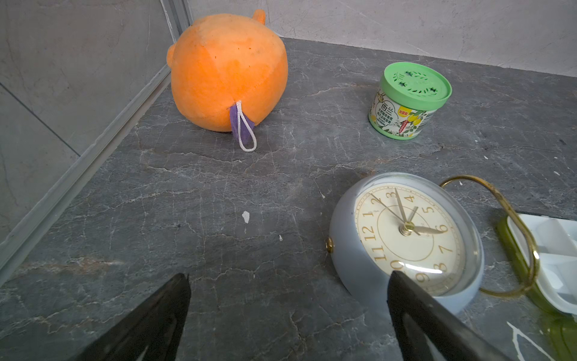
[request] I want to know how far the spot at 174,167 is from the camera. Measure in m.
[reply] around 0.193 m
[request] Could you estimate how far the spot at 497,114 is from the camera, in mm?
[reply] around 271 mm
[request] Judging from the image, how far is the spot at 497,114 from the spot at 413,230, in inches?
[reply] around 10.9 in
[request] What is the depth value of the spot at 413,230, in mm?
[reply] around 123 mm
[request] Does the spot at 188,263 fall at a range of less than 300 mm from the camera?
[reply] yes
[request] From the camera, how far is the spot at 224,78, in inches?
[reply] around 6.2 in
